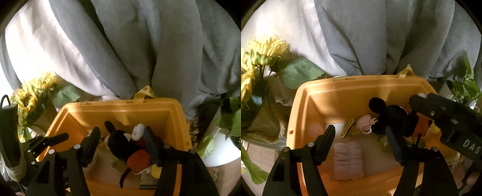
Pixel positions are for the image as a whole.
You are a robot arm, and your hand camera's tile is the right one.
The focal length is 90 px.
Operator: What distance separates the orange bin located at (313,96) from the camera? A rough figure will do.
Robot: 157 mm
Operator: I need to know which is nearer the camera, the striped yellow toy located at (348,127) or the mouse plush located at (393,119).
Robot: the mouse plush
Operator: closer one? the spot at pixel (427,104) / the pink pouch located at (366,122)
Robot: the spot at pixel (427,104)
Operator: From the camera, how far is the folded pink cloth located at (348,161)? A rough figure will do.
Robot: 150 mm
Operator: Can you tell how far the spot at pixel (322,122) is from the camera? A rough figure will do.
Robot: 211 mm
